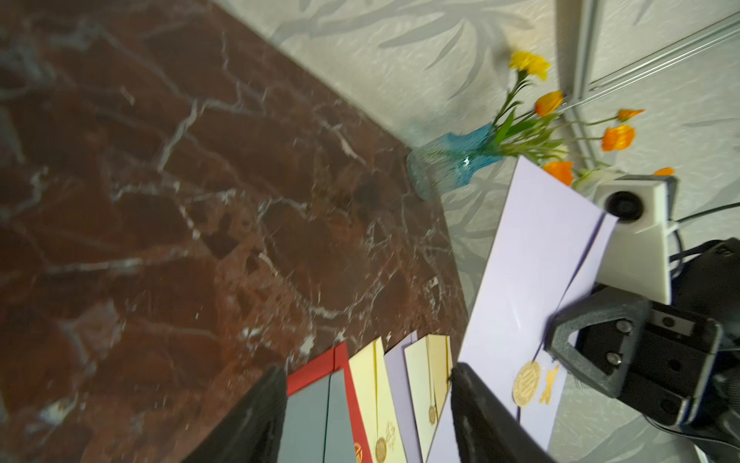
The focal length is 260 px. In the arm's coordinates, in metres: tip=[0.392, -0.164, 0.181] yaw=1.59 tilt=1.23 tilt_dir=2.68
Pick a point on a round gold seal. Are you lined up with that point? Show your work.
Round gold seal: pixel (528, 378)
Spot straight below the gripper: (183, 384)
Offset right in the picture ≈ 0.110 m
Offset up in the picture ≈ 0.001 m
Picture right, in the arm's axes = (cos(yaw), sin(yaw)) = (cos(1.59), sin(1.59)) = (-0.019, 1.000)
Picture up, in the arm's axes = (-sin(yaw), cos(yaw)) = (-1.000, -0.019)
Move = offset right × picture right + offset up × picture up = 0.110 × (-0.019, 1.000) + 0.001 × (-1.000, -0.019) = (-0.003, 0.110) m
Goal = tip + move = (0.392, -0.164) + (-0.003, 0.110) = (0.389, -0.054) m
Distance to move = √((-0.003)² + 0.110²) = 0.110 m
Lined up (within 0.02 m)? 0.110 ≥ 0.02, so no
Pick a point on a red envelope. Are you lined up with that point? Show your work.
Red envelope: pixel (332, 360)
Spot straight below the gripper: (183, 384)
Offset right in the picture ≈ 0.146 m
Offset up in the picture ≈ 0.023 m
Picture right, in the arm's axes = (cos(yaw), sin(yaw)) = (cos(1.59), sin(1.59)) = (-0.019, 1.000)
Picture up, in the arm's axes = (-sin(yaw), cos(yaw)) = (-1.000, -0.019)
Move = offset right × picture right + offset up × picture up = 0.146 × (-0.019, 1.000) + 0.023 × (-1.000, -0.019) = (-0.026, 0.146) m
Goal = tip + move = (0.392, -0.164) + (-0.026, 0.146) = (0.366, -0.018) m
Distance to move = √((-0.026)² + 0.146²) = 0.148 m
Lined up (within 0.02 m)? 0.148 ≥ 0.02, so no
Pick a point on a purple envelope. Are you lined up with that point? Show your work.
Purple envelope: pixel (394, 357)
Spot straight below the gripper: (183, 384)
Offset right in the picture ≈ 0.277 m
Offset up in the picture ≈ 0.036 m
Picture right, in the arm's axes = (cos(yaw), sin(yaw)) = (cos(1.59), sin(1.59)) = (-0.019, 1.000)
Picture up, in the arm's axes = (-sin(yaw), cos(yaw)) = (-1.000, -0.019)
Move = offset right × picture right + offset up × picture up = 0.277 × (-0.019, 1.000) + 0.036 × (-1.000, -0.019) = (-0.041, 0.276) m
Goal = tip + move = (0.392, -0.164) + (-0.041, 0.276) = (0.351, 0.112) m
Distance to move = √((-0.041)² + 0.276²) = 0.279 m
Lined up (within 0.02 m)? 0.279 ≥ 0.02, so no
